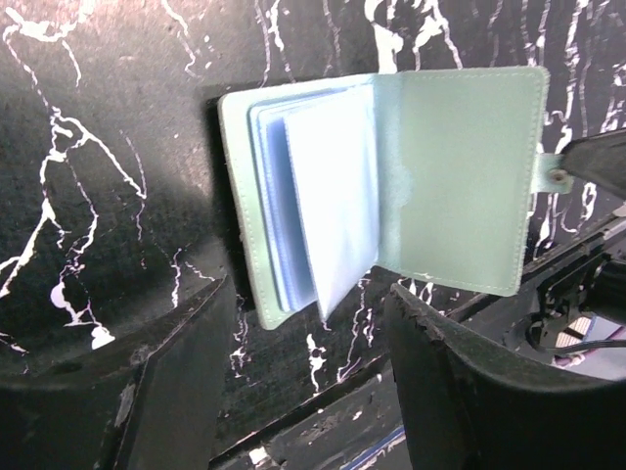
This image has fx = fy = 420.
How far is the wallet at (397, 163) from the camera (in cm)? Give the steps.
Physical span ≈ 10.4 cm
Edges: (385, 75), (413, 278)
Span in the image = √((413 − 385)² + (278 − 75)²) = 205 px
Distance = focal length × physical span / span in the image = 420 × 10.4 / 205 = 21.3 cm
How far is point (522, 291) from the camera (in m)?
0.371
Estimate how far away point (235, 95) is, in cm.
16.7
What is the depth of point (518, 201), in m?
0.188
